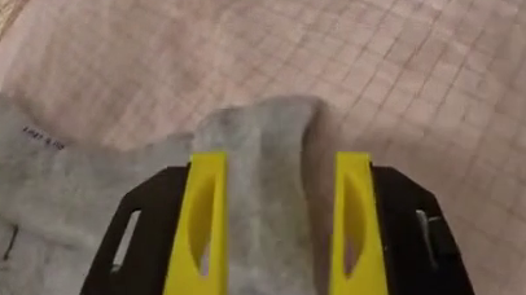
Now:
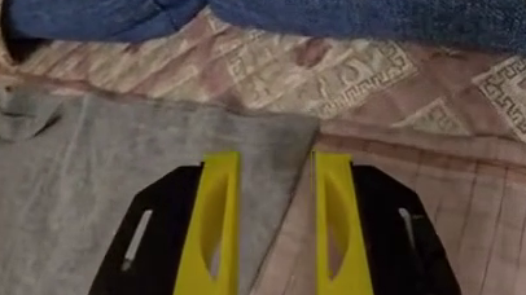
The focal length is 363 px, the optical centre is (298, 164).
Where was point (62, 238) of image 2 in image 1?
[272, 25]
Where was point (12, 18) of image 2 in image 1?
out of view
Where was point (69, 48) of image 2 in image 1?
out of view
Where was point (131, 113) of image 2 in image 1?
out of view
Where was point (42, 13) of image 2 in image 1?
out of view
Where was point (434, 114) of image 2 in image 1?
out of view
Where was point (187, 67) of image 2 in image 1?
out of view
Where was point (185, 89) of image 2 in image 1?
out of view
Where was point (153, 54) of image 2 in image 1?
out of view
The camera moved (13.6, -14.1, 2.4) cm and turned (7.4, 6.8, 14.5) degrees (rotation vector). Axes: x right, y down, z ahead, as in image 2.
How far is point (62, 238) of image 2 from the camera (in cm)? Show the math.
Same point in image 1: (272, 25)
Lens distortion: too large to triangulate
Depth by eye ~ 29.9 cm
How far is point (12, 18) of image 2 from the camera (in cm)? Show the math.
Same point in image 1: out of view, so can't triangulate
Depth by eye ~ 37.8 cm
